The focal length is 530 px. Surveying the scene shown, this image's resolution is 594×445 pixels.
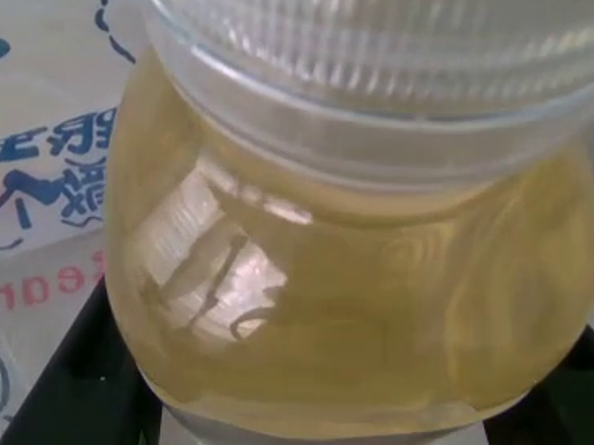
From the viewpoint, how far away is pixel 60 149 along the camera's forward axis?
0.196m

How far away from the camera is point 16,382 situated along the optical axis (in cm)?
18.1

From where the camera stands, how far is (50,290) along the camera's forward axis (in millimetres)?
196

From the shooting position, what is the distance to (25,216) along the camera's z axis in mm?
200

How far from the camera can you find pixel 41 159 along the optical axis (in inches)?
7.68

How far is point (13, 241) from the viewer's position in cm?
19.9

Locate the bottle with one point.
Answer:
(352, 245)

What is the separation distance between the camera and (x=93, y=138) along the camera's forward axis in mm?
199

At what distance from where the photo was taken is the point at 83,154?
0.201m
